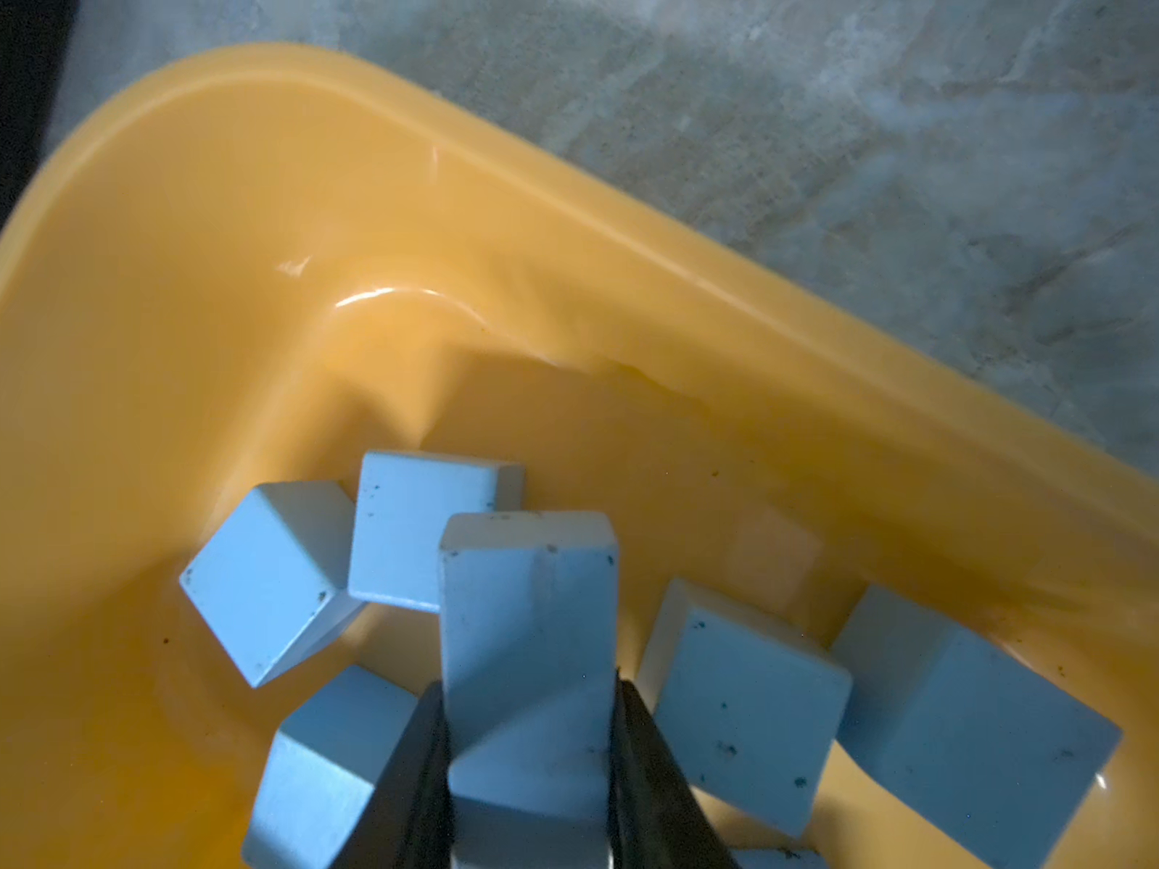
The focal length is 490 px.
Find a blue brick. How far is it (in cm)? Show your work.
Location: (963, 732)
Opposite edges: (905, 802), (1004, 652)
Span in the image = √((1004 - 905)² + (802 - 652)²) = 180 px
Actual span ≈ 2.9 cm
Depth = focal length · actual span / span in the image = 490 · 2.9 / 180 = 7.9 cm
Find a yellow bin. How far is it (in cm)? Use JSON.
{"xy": [296, 273], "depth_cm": 13.2}
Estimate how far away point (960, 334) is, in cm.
11.4
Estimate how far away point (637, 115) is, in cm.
12.8
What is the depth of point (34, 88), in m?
0.160
